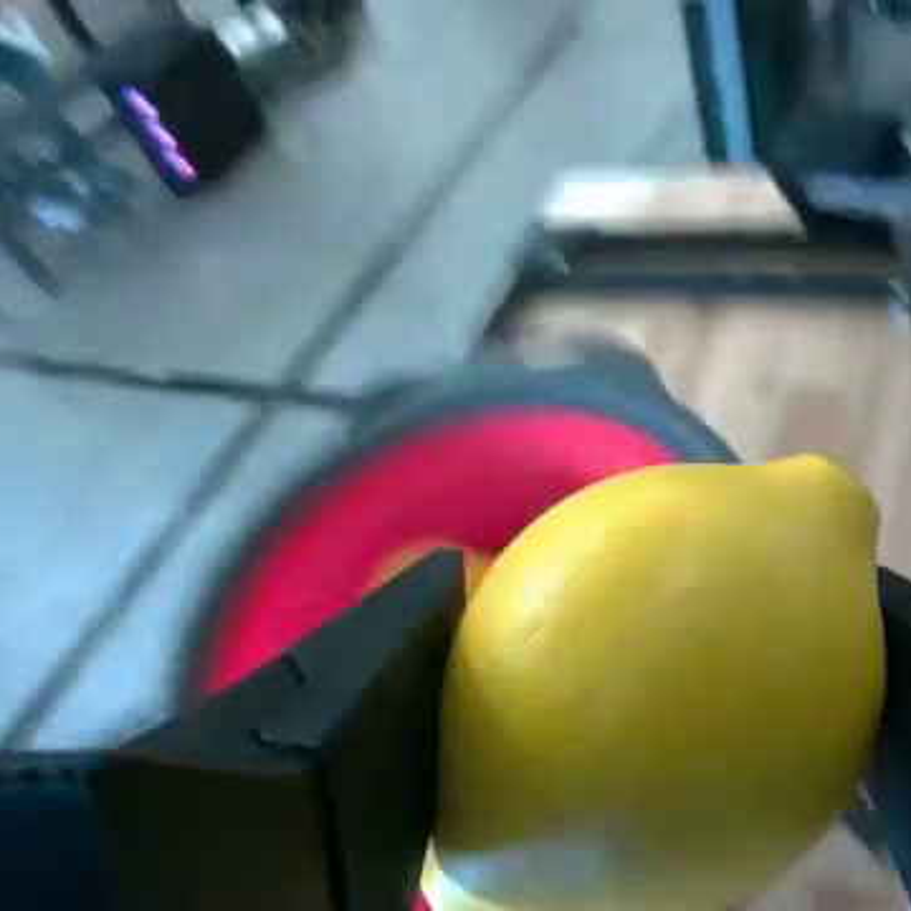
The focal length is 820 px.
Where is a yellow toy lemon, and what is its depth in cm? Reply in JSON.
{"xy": [661, 699], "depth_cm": 7.7}
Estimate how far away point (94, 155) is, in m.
3.338
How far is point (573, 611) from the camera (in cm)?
8.0
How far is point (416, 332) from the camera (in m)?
2.197
